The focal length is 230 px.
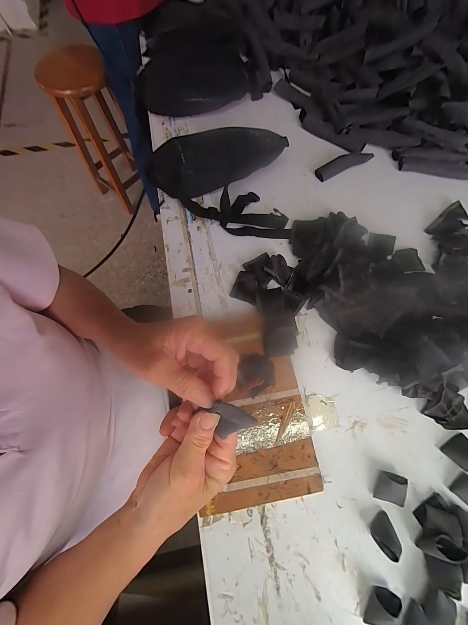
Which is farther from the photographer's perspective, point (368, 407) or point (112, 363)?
point (368, 407)

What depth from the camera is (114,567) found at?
18.9 cm

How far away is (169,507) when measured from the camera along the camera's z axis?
0.587 feet

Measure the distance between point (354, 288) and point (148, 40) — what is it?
3.026ft

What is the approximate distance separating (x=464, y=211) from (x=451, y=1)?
1.514 feet

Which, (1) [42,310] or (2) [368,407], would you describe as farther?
(2) [368,407]

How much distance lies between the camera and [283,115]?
0.60 metres

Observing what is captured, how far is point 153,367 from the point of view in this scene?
0.18 m

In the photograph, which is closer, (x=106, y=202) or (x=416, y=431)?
(x=416, y=431)

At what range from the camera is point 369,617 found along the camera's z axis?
0.29 metres

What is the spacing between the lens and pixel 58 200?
1479mm

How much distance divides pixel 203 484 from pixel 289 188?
0.54 metres

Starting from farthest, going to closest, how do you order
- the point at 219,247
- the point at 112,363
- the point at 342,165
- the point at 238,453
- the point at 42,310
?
the point at 342,165
the point at 219,247
the point at 238,453
the point at 112,363
the point at 42,310

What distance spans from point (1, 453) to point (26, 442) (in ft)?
0.05

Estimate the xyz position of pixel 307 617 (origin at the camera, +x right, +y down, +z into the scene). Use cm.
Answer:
(9.3, 38.8, 29.6)

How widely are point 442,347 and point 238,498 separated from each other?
35.5 cm

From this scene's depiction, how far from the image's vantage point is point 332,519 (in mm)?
327

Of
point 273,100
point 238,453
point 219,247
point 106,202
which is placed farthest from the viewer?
point 106,202

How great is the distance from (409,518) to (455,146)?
27.92 inches

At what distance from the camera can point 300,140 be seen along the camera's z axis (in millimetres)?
554

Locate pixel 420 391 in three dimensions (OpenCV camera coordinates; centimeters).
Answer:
(28.4, 12.0, 35.4)

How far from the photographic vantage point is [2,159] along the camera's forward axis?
1641 mm

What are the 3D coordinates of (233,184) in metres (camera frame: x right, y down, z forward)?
(0.000, -0.268, 0.489)
